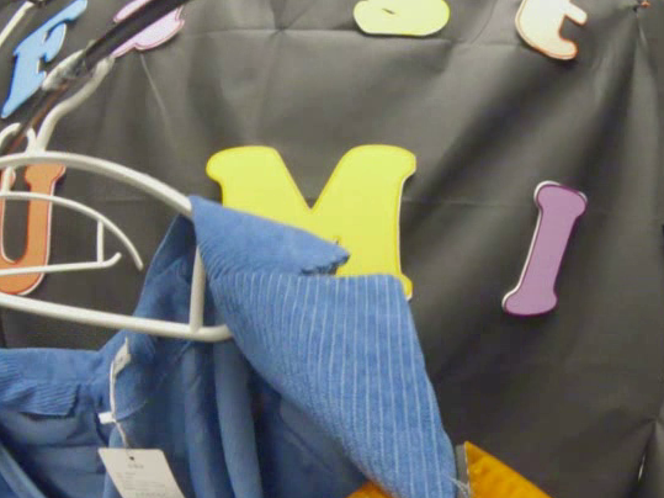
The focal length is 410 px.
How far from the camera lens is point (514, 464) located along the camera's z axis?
2.010 ft

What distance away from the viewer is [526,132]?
0.647 m

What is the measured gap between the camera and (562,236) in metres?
0.621

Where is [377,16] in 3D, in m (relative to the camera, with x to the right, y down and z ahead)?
(0.049, -0.537, 0.678)

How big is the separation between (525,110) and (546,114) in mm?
47

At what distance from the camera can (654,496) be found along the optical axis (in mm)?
443

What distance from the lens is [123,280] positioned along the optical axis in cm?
64.3

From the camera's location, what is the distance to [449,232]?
2.060 feet

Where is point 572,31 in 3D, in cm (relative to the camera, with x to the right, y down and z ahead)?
(49.9, -61.5, 67.8)

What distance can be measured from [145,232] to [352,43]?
20.69 inches

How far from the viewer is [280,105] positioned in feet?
2.126

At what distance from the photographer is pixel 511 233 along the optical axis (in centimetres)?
62.0

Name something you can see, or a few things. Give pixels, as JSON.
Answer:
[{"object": "white hanger", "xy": [59, 303]}]

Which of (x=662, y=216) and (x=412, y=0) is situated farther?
(x=412, y=0)

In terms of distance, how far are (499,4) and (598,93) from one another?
1.079 feet

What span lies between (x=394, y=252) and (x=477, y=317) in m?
0.191
